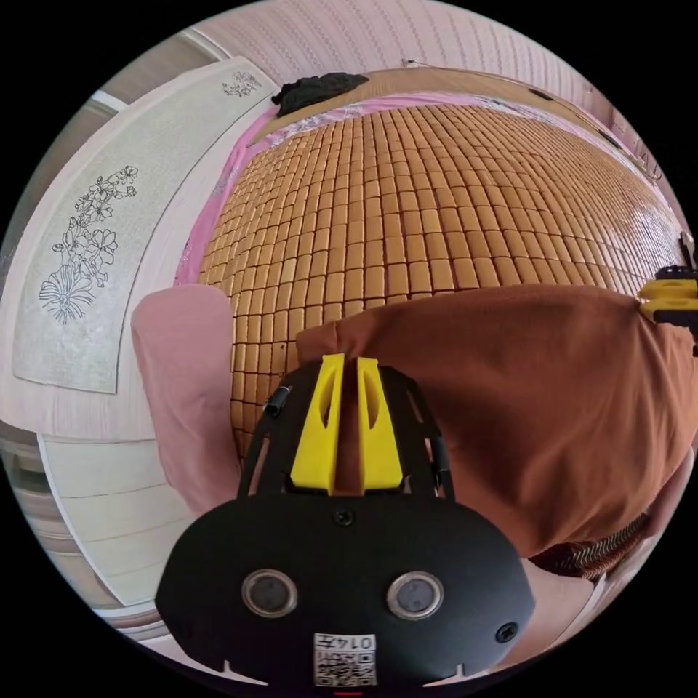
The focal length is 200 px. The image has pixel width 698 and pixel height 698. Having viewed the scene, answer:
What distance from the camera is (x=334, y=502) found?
0.05 metres

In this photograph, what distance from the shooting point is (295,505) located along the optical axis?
47 mm

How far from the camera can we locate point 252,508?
0.147ft

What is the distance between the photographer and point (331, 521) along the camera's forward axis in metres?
0.04

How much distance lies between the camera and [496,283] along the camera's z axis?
0.15 meters

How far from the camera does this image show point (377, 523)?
43 mm

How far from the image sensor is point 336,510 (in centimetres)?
4.7
